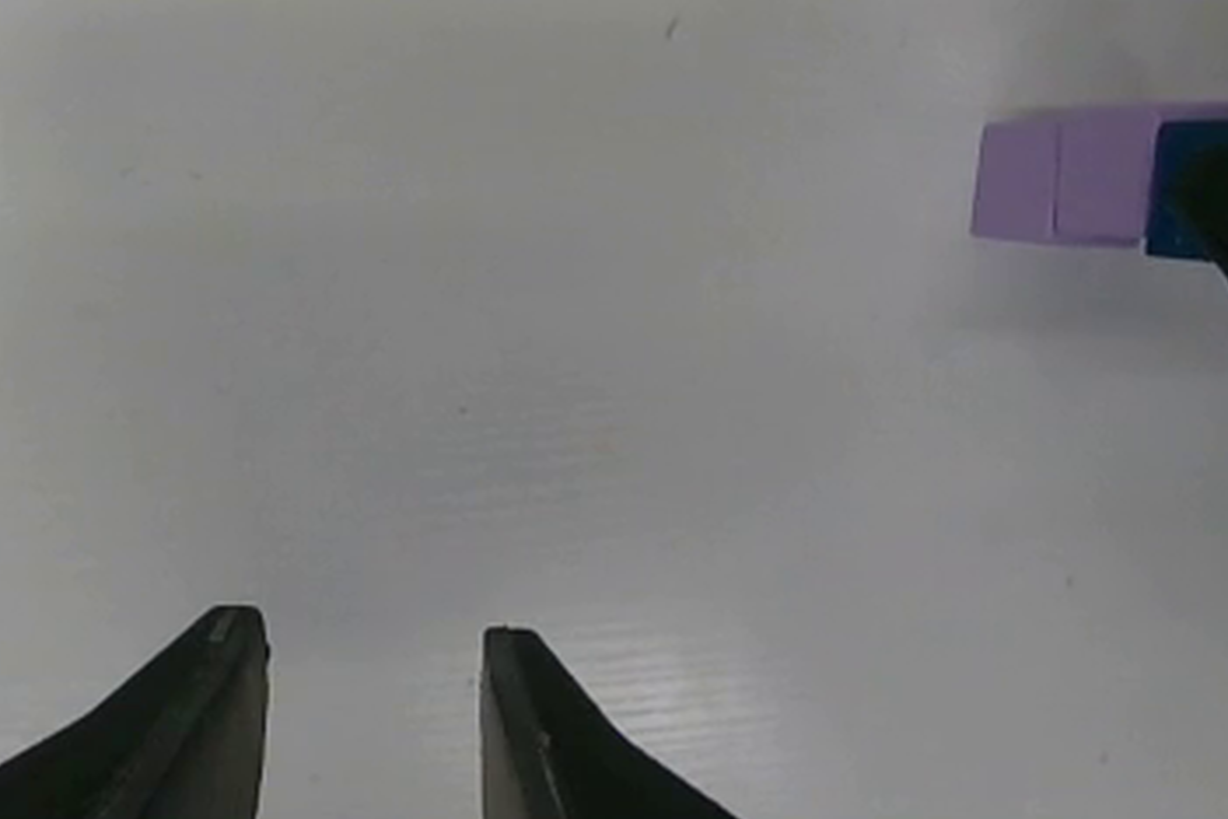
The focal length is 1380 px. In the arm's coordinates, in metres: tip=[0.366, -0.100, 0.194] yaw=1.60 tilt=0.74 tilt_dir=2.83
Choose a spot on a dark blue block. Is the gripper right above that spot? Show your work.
Dark blue block: at (1184, 145)
Where the gripper would land: (172, 421)
Gap right in the picture ≈ 0.216 m
Gap up in the picture ≈ 0.064 m
Picture right, in the arm's axes = (cos(yaw), sin(yaw)) = (cos(1.60), sin(1.60)) = (-0.029, 1.000)
Picture up, in the arm's axes = (-sin(yaw), cos(yaw)) = (-1.000, -0.029)
Move = gap right · picture right + gap up · picture up = 0.216 · (-0.029, 1.000) + 0.064 · (-1.000, -0.029) = (-0.070, 0.214) m
Goal = tip + move = (0.366, -0.100) + (-0.070, 0.214) = (0.296, 0.114) m
Length of the move = √((-0.070)² + 0.214²) = 0.225 m
Lined up (within 0.02 m)? 0.225 ≥ 0.02, so no
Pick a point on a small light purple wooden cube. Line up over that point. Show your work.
Small light purple wooden cube: at (1061, 173)
Where the gripper would land: (172, 421)
Gap right in the picture ≈ 0.213 m
Gap up in the picture ≈ 0.059 m
Picture right, in the arm's axes = (cos(yaw), sin(yaw)) = (cos(1.60), sin(1.60)) = (-0.029, 1.000)
Picture up, in the arm's axes = (-sin(yaw), cos(yaw)) = (-1.000, -0.029)
Move = gap right · picture right + gap up · picture up = 0.213 · (-0.029, 1.000) + 0.059 · (-1.000, -0.029) = (-0.065, 0.211) m
Goal = tip + move = (0.366, -0.100) + (-0.065, 0.211) = (0.301, 0.111) m
Length of the move = √((-0.065)² + 0.211²) = 0.221 m
Lined up to begin with (within 0.02 m)? 0.221 ≥ 0.02, so no
